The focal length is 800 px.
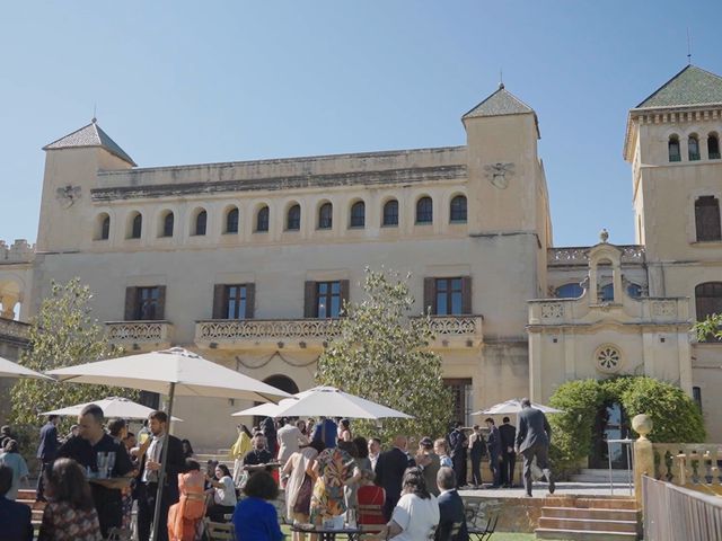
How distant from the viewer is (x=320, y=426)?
15.8 meters

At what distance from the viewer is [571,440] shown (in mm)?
23844

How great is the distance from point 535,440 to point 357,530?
273 inches

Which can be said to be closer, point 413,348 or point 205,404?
point 413,348

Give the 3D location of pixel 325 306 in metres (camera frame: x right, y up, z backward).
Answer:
(-1.33, -1.33, -30.17)

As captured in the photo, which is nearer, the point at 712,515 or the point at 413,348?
the point at 712,515

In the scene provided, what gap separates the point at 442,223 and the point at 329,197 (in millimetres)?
4578

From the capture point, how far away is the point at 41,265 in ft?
109

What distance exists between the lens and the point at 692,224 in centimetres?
3244

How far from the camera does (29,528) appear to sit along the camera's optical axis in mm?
5945

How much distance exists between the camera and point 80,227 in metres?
33.2

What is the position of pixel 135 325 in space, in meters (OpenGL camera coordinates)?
(-8.61, -2.09, -30.80)

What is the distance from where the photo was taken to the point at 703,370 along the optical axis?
30156 mm

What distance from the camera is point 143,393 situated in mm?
30297

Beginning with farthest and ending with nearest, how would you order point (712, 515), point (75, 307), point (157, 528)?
1. point (75, 307)
2. point (157, 528)
3. point (712, 515)

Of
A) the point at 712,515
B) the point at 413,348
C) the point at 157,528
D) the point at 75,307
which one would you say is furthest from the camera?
the point at 75,307

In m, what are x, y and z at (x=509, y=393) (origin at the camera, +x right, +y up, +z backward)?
(5.06, -4.21, -27.45)

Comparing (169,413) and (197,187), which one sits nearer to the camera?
(169,413)

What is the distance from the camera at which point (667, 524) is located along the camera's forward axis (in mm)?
9008

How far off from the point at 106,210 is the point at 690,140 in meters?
24.4

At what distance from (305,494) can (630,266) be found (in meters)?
26.3

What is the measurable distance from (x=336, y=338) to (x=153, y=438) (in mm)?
17700

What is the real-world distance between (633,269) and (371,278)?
14983mm
